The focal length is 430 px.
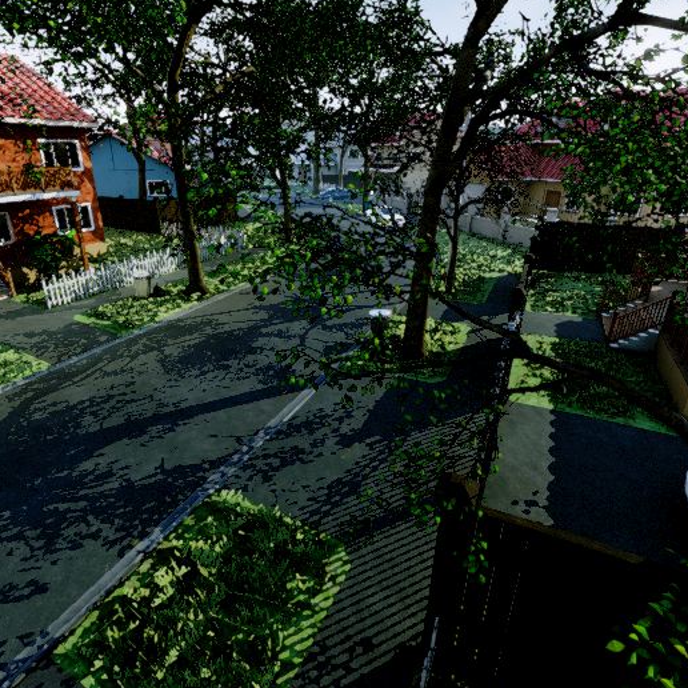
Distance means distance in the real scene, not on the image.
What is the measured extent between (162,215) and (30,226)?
31.7 ft

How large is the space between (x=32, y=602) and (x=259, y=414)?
5.05m

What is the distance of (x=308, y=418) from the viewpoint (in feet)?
31.9

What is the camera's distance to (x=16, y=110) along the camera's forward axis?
16759mm

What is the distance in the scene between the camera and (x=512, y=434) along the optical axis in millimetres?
9275

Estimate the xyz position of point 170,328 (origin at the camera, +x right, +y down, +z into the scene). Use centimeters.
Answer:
(-594, -55, 1415)

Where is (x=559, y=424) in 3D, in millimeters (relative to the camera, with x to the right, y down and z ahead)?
(4558, 1681, 9563)

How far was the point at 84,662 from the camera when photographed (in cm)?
511

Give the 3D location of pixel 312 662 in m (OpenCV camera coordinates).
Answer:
(-0.38, 3.65, 5.18)

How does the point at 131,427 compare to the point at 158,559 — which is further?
the point at 131,427

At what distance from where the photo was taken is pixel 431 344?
1336 centimetres

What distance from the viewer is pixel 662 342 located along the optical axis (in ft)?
39.2

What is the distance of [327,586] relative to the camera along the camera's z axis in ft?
19.8

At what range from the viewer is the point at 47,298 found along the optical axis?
15.0 metres

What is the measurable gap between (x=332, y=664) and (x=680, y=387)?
9.44 metres

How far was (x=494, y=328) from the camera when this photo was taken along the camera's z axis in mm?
3468

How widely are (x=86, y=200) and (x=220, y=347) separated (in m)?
14.4

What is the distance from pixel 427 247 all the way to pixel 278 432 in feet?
22.9

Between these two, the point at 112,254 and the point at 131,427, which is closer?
the point at 131,427

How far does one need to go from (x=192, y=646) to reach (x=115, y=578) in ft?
5.31

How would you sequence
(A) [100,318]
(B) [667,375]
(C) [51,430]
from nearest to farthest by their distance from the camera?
(C) [51,430], (B) [667,375], (A) [100,318]

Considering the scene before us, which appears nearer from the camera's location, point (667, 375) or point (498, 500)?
point (498, 500)

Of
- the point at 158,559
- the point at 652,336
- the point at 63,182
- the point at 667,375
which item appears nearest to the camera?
the point at 158,559
